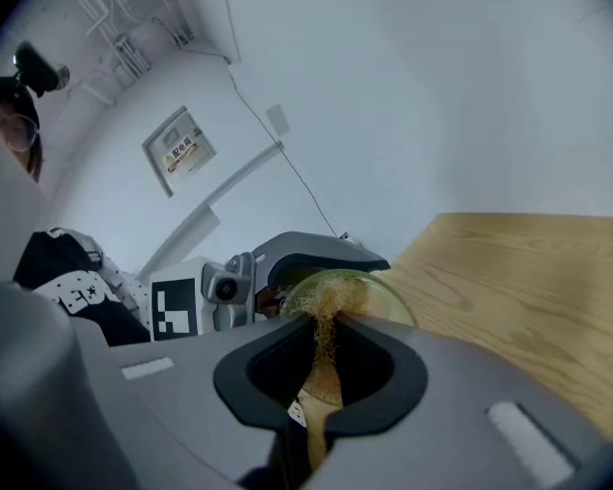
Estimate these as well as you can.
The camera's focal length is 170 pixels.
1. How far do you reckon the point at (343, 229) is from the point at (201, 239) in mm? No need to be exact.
1076 millimeters
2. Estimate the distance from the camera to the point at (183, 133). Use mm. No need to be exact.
958 millimeters
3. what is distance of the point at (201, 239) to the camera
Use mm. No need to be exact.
1202 millimeters
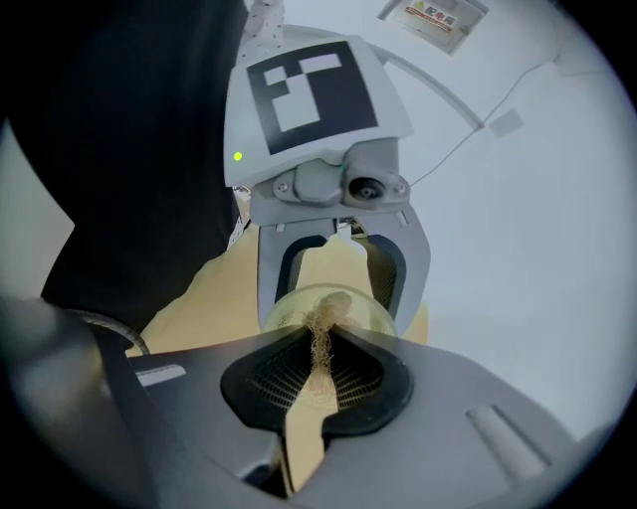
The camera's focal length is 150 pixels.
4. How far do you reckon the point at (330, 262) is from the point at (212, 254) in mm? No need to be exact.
268 millimeters
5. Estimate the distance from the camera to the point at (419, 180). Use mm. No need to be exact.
818 millimeters
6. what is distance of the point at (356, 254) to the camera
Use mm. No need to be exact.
438 millimeters
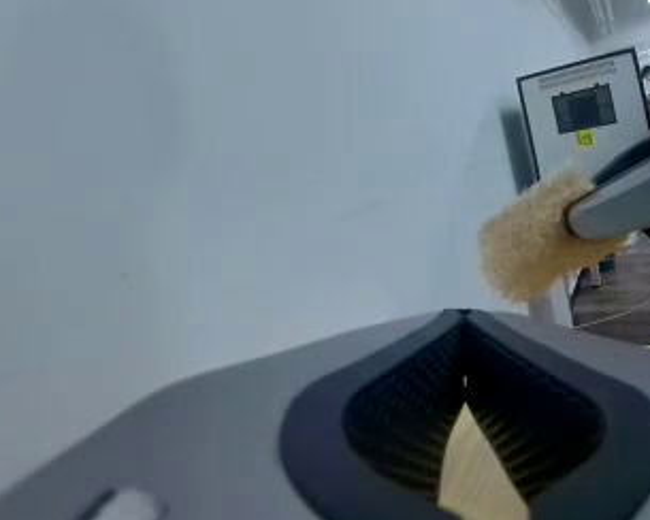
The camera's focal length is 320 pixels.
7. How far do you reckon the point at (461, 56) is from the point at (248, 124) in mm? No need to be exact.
732 millimeters
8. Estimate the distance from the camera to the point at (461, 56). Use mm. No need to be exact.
778 millimeters
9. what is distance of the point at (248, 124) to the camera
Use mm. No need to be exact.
460 millimeters
